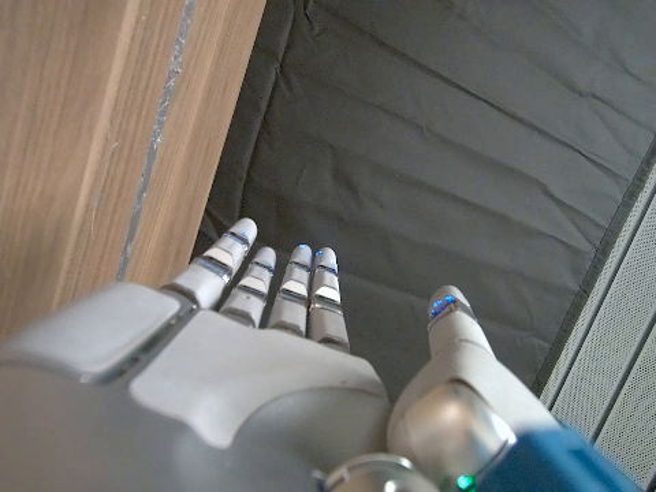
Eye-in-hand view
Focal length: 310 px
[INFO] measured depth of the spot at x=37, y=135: 167mm
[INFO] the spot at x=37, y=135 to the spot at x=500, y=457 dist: 234mm
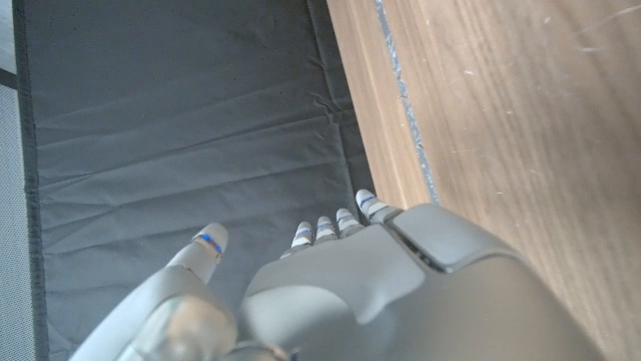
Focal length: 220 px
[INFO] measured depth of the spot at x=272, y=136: 540mm
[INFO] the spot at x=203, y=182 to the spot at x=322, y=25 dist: 461mm
